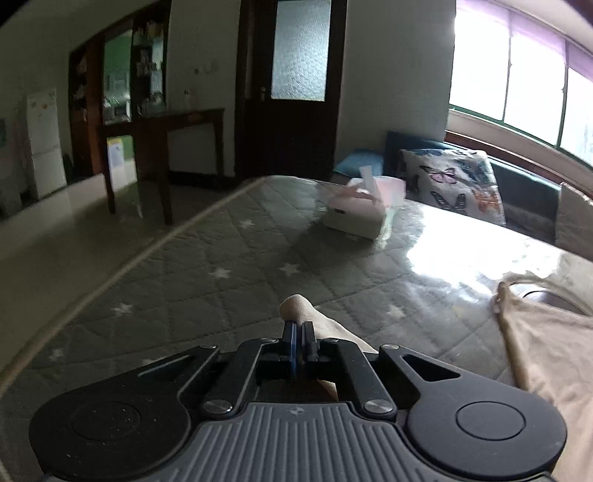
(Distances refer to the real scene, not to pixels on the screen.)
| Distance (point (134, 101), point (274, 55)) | 5.3 feet |
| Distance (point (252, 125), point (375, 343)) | 7.7 feet |
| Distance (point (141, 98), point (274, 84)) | 5.0 feet |
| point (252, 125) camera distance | 7.1 feet |
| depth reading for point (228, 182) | 7.7 feet |
